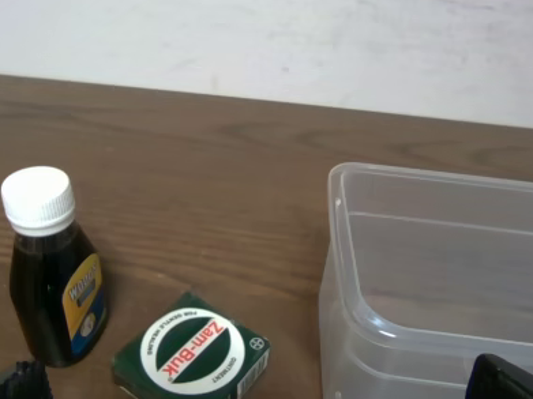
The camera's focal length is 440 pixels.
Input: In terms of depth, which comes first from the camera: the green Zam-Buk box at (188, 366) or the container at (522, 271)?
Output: The green Zam-Buk box
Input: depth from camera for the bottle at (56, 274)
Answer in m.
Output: 0.215 m
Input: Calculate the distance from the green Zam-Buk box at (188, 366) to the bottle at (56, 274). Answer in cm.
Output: 8.2 cm
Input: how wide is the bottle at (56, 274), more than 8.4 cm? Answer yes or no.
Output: No
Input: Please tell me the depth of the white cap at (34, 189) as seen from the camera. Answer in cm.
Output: 20.1 cm
